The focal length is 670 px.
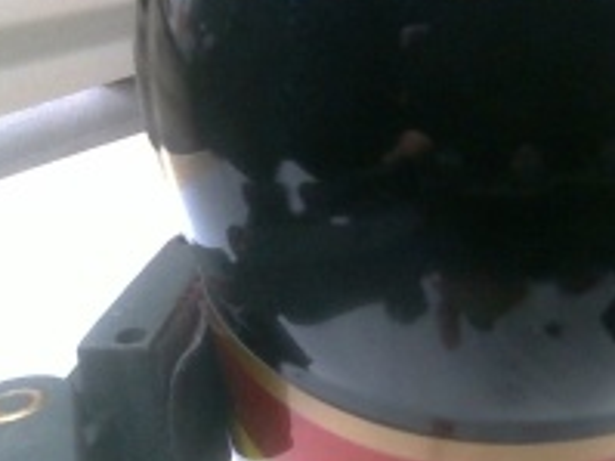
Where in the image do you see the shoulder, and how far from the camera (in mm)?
(505,88), 39 mm

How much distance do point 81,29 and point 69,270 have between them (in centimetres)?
131.8

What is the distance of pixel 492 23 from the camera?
0.038 metres

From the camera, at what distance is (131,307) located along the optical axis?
7.7cm

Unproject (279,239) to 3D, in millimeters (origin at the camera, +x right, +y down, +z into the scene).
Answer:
(-2, 1, 51)

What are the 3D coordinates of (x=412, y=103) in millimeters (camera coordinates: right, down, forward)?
(7, -8, 41)

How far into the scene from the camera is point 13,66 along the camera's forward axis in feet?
4.604

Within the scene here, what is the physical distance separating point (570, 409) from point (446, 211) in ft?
0.065

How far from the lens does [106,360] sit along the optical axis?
69mm

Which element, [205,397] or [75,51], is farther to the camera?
[75,51]

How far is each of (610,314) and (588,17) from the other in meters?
0.020

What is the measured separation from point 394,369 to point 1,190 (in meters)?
0.370

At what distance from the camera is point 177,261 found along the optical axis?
8.9cm

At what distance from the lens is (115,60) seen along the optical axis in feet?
5.144

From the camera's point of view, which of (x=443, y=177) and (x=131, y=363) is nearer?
(x=443, y=177)

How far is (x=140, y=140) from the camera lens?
1.391 feet

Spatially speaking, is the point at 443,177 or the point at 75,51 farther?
the point at 75,51

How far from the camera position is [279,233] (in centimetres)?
5.0
